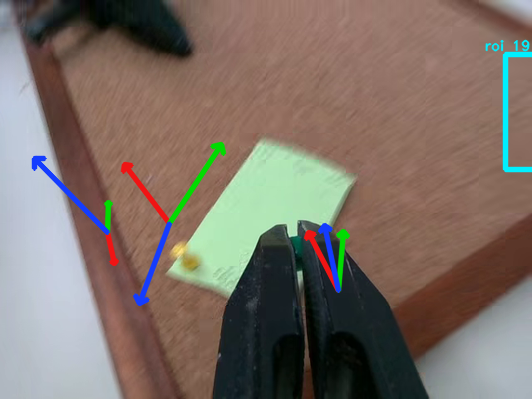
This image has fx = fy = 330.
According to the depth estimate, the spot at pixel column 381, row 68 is 19.5 cm from the camera.
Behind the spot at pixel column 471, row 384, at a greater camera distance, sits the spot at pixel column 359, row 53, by 8.4 cm.
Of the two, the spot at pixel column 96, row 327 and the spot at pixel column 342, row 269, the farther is the spot at pixel column 96, row 327.
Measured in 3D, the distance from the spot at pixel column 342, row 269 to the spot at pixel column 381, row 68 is 16.4 cm.
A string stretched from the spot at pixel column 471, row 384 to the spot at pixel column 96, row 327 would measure 14.8 cm.
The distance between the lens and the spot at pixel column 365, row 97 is 18.4 cm.
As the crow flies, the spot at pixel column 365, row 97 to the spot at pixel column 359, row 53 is 4.0 cm.
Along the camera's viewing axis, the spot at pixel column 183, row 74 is 20.5 cm out.
